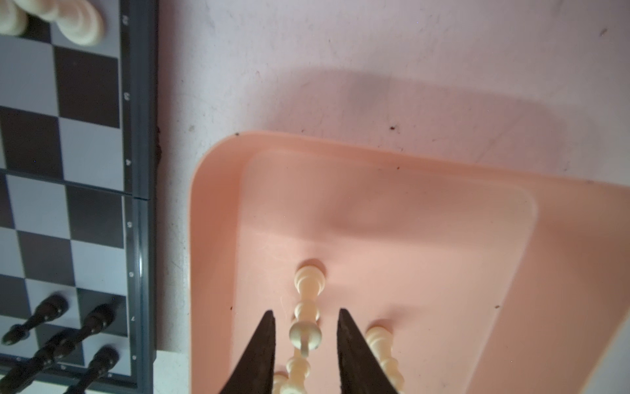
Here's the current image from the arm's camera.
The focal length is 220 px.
Seen from the camera, pixel 453,292 lies at a depth of 137 mm.
Pixel 398,259 sits 132 mm from the camera.
Measured from the camera, pixel 549,295 is 118 mm away.
